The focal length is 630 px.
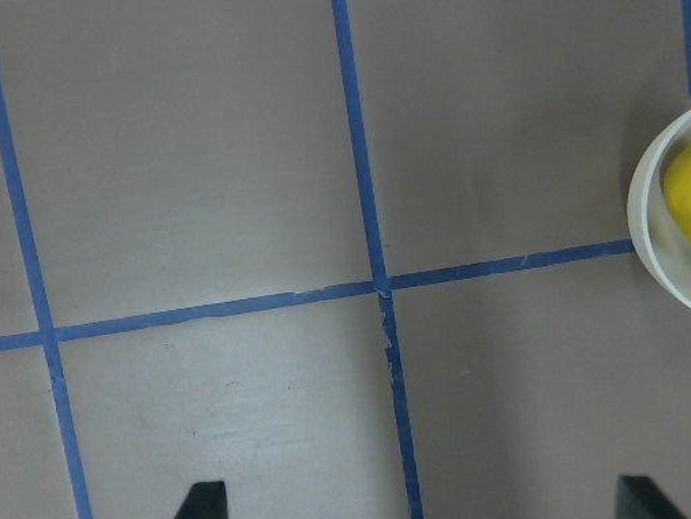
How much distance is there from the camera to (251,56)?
44.0 cm

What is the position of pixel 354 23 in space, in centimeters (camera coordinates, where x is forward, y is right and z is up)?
(43.8, 0.6, 16.3)

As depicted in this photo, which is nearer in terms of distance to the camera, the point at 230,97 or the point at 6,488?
the point at 230,97

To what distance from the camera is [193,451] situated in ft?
1.54

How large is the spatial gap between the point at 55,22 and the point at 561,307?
40.8 centimetres

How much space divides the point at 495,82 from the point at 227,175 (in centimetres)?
19.9

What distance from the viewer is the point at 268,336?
1.511 ft

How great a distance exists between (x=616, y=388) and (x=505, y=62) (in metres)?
0.25

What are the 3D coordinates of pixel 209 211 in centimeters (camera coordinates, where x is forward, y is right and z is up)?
(45.0, -9.6, 3.4)

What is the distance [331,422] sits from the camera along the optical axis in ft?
1.53

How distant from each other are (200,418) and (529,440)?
24.5cm

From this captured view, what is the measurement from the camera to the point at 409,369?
464 mm

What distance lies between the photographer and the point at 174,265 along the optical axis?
1.490 ft

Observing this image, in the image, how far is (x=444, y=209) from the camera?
45.1 cm

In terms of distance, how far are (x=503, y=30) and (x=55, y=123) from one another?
0.32m

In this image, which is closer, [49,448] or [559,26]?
[559,26]

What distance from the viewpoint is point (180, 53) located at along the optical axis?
1.441 ft

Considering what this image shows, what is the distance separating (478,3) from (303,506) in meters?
0.39

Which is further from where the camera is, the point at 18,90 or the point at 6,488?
the point at 6,488

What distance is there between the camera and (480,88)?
1.451 ft

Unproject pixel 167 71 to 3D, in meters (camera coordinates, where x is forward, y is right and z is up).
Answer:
(0.440, -0.122, 0.129)
